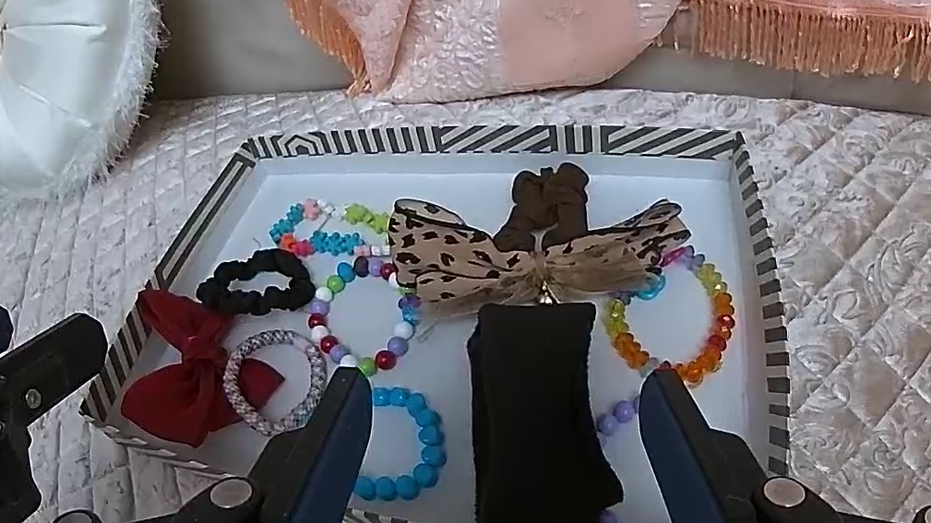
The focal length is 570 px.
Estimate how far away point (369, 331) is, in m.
0.288
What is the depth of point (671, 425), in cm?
9.6
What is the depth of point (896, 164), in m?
0.313
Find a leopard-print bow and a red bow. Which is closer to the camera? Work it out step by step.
Leopard-print bow: at (453, 263), depth ≈ 27.5 cm
Red bow: at (176, 404), depth ≈ 23.8 cm
Compare the depths: 23.8 < 27.5
Closer: red bow
